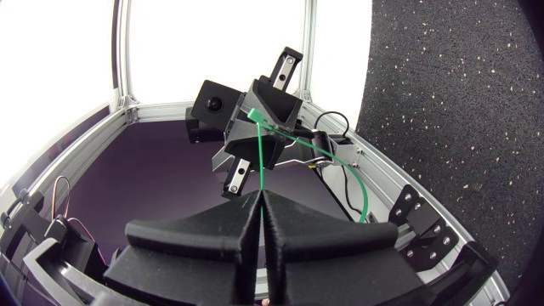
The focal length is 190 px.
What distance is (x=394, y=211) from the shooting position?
29.6 centimetres

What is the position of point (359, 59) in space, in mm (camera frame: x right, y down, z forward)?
(256, -225, 442)

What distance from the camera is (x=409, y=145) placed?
11.83 inches

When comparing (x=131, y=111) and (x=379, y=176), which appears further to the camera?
(x=131, y=111)

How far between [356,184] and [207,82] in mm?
473

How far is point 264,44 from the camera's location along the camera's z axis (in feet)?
2.27

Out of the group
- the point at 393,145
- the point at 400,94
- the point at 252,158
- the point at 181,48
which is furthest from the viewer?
the point at 181,48

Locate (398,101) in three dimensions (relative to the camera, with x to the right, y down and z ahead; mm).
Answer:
(275, -86, 321)

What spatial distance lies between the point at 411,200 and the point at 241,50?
71.9 cm

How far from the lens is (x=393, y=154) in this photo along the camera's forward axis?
346mm

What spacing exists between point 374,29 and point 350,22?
0.418 feet

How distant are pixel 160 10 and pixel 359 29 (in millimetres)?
708

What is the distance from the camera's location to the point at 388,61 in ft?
1.07

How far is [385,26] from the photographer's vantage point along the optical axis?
309 mm

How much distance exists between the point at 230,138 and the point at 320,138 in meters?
0.32

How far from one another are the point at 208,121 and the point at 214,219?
0.16m

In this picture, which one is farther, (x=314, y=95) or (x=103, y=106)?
(x=314, y=95)

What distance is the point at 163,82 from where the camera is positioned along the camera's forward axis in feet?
2.21

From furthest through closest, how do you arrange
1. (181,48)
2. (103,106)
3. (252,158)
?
(181,48) → (103,106) → (252,158)

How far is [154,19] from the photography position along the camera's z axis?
549 millimetres

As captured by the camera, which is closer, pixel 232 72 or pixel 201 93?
pixel 201 93

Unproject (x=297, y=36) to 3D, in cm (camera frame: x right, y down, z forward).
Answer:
(13.8, -43.8, 69.5)

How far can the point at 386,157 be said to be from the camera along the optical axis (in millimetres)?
363
